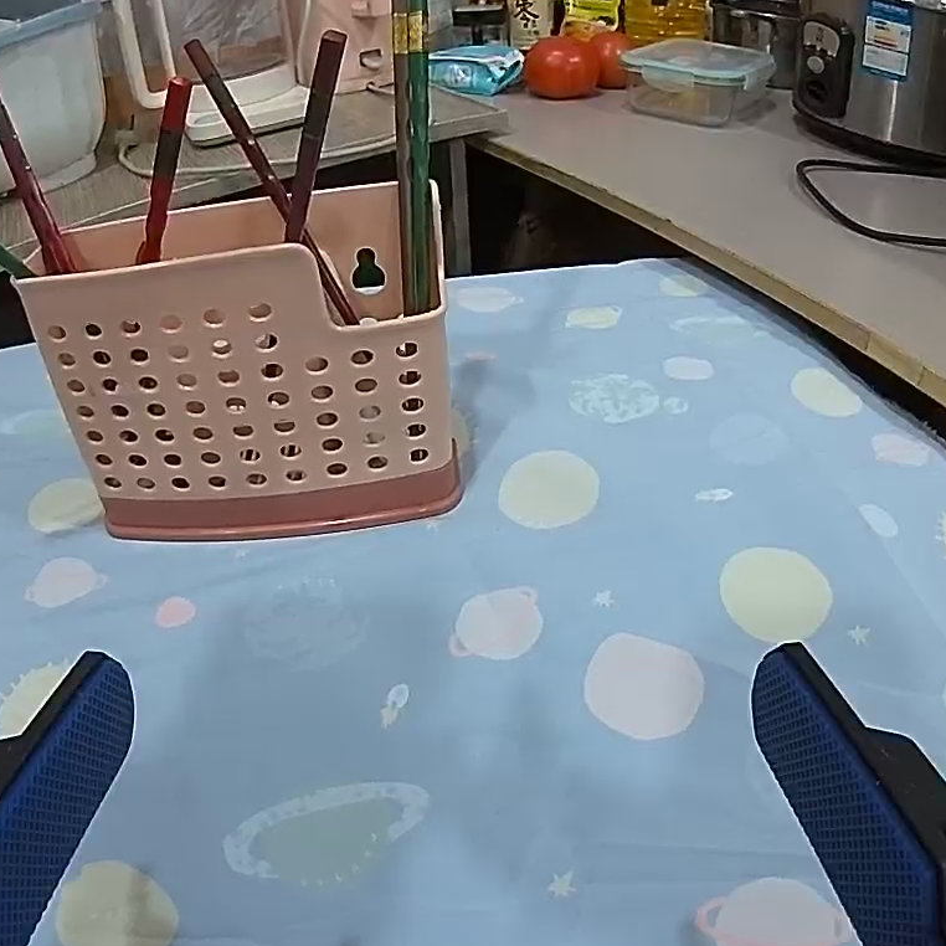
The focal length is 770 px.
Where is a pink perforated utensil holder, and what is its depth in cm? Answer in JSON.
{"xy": [222, 410], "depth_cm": 32.7}
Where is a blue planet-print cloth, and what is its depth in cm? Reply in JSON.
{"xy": [442, 903], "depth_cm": 22.4}
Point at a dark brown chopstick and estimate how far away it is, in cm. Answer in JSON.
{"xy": [194, 51], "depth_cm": 30.1}
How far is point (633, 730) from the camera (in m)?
0.271
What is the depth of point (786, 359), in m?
0.463
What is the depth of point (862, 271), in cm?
48.4
